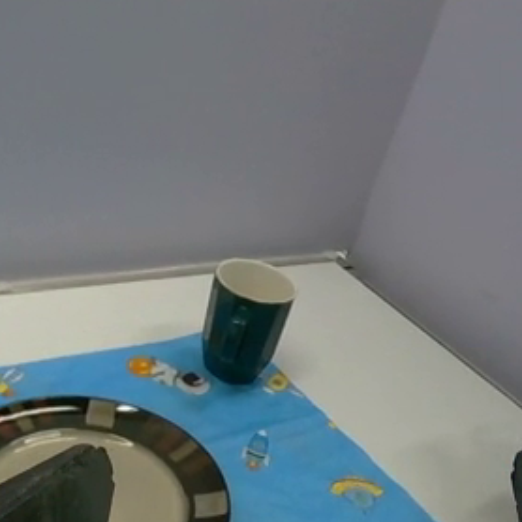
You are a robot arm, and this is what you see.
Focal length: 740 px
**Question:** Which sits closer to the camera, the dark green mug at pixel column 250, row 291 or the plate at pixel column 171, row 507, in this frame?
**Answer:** The plate

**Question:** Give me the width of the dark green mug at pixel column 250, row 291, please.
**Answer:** About 7.4 centimetres

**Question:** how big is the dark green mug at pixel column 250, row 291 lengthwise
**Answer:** About 12.6 centimetres

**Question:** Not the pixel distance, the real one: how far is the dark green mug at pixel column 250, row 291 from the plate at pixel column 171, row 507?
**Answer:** About 25.6 centimetres

